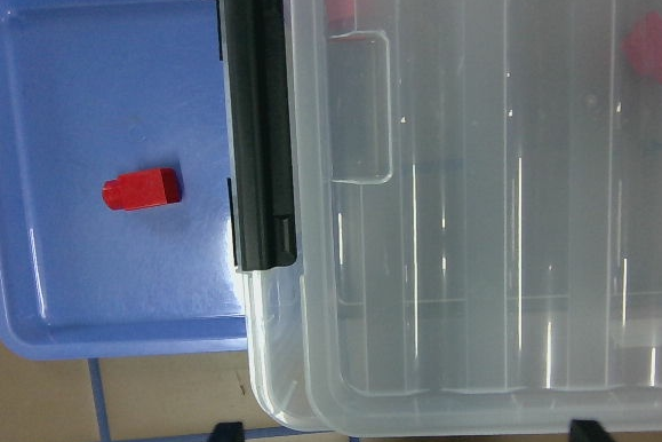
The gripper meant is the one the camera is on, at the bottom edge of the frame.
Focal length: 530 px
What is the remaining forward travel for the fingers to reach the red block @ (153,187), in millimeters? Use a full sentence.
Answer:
Looking down the gripper's axis, the fingertips are behind the red block @ (153,187) by 299 mm.
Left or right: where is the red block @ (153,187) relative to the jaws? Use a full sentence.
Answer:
To bring the tool in line with the red block @ (153,187), nudge it left.
